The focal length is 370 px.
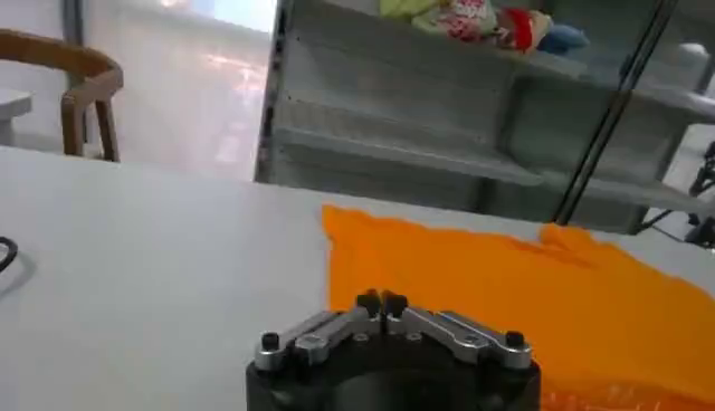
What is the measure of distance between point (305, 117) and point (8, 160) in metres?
0.83

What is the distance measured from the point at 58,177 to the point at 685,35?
6.986 ft

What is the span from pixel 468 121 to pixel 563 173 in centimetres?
44.3

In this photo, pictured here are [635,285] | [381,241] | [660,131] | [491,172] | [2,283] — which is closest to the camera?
[2,283]

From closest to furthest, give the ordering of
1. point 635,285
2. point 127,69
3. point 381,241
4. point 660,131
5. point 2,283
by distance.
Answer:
point 2,283
point 381,241
point 635,285
point 127,69
point 660,131

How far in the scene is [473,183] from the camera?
5.129 feet

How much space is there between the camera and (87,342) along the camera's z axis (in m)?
0.21

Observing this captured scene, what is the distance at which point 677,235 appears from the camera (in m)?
1.97

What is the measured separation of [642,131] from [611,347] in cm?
179.0

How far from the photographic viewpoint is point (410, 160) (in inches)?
43.43

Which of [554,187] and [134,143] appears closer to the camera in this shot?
[554,187]

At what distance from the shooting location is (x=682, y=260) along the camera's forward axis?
604mm

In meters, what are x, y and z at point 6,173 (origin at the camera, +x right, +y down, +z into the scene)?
(-0.335, -0.035, 0.348)

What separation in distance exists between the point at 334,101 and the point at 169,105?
2.189ft

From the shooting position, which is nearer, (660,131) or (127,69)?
(127,69)

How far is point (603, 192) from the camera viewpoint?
1.32 meters

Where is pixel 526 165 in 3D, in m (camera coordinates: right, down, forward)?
(0.611, -0.161, 1.336)

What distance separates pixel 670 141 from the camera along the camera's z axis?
67.93 inches

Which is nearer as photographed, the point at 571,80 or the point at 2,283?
the point at 2,283

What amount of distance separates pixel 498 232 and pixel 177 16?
138.6cm

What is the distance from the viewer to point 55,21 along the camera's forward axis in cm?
127.8

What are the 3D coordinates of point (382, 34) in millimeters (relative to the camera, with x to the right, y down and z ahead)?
(83, -611, 1275)

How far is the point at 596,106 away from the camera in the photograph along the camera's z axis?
3.579ft
